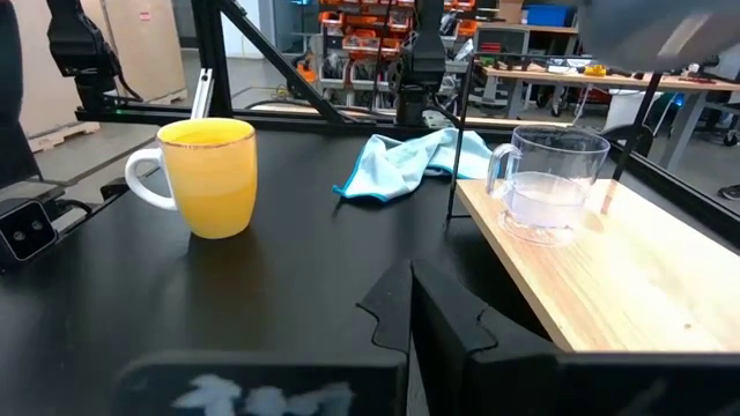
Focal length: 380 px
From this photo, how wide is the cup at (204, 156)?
I'd say 11.6 cm.
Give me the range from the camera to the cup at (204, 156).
Around 31.8 cm.
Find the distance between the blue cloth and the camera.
The blue cloth sits about 53.7 cm away.
